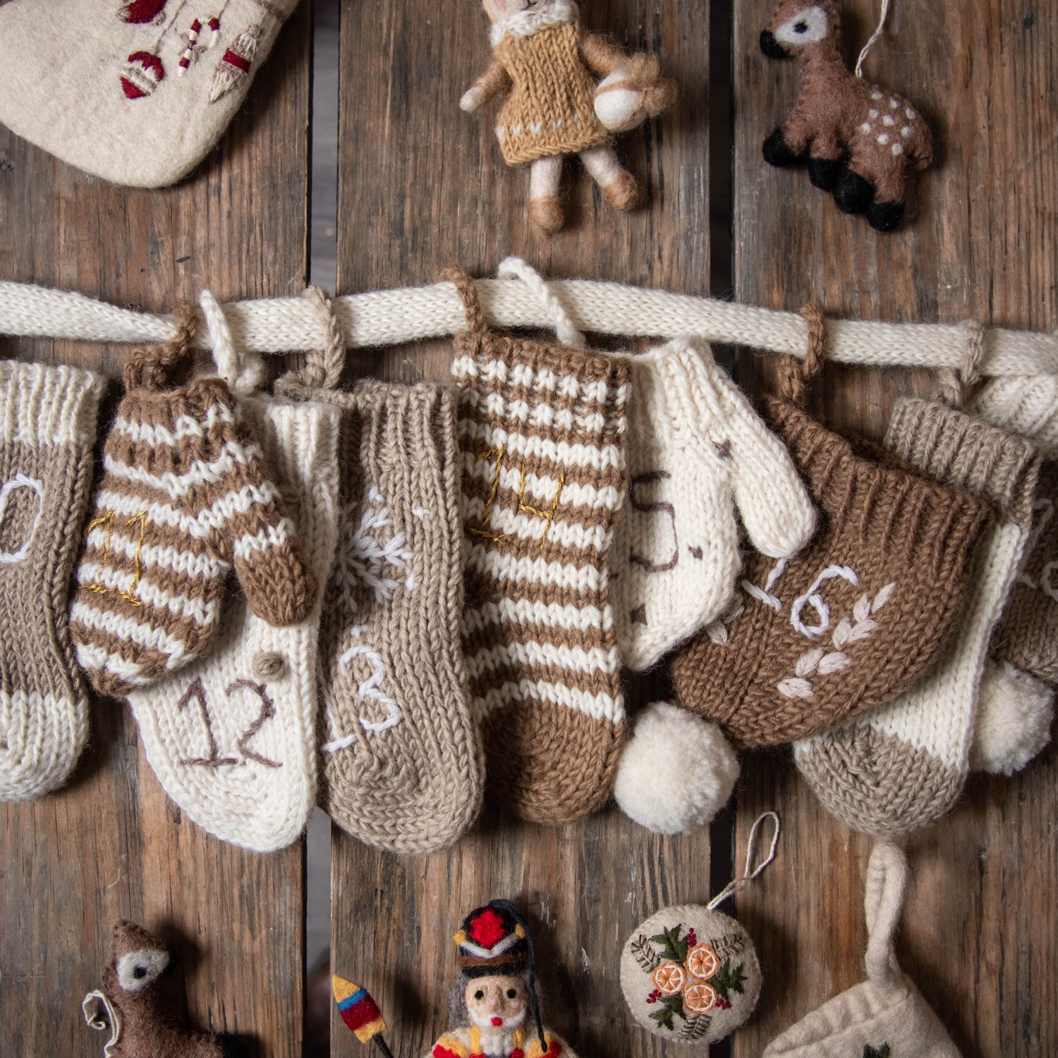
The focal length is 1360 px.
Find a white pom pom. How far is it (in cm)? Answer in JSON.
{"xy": [674, 770], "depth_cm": 41.5}
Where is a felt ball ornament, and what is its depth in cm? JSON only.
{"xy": [695, 966], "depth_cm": 42.8}
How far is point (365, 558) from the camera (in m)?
0.42
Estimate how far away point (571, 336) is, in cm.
43.4
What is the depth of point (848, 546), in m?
0.43
